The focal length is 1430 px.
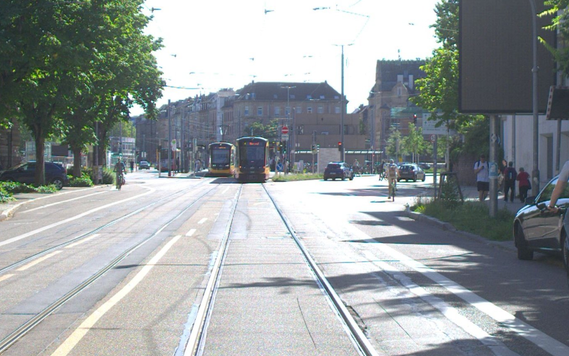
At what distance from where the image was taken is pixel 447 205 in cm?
4048

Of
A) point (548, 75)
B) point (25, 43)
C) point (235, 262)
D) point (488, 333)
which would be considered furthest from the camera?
point (25, 43)

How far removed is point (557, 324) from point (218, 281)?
5824mm

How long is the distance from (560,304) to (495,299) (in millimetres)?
732

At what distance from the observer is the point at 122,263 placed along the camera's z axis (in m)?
21.1

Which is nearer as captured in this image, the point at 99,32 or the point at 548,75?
the point at 548,75

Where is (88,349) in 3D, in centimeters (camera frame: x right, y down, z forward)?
(-158, 137, 1146)

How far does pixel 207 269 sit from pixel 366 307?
5.45 meters

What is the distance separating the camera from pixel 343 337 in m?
12.4

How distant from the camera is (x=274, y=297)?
1588cm

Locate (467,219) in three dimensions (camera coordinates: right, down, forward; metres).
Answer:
(4.58, 1.03, 35.67)

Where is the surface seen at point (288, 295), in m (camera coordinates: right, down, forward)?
(0.05, 1.31, 16.10)

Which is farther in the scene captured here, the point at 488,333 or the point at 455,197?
the point at 455,197

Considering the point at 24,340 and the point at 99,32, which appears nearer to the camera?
the point at 24,340

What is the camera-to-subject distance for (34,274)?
19076 mm

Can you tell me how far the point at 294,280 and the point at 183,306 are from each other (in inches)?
128

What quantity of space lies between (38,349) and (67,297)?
4280 mm

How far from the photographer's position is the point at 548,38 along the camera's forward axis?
118ft

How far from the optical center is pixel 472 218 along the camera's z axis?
3570 cm

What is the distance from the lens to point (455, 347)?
450 inches

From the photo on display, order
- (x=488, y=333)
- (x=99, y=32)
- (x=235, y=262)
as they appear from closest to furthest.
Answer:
(x=488, y=333)
(x=235, y=262)
(x=99, y=32)

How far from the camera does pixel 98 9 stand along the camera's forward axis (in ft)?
179

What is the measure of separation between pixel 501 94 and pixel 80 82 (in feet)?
128
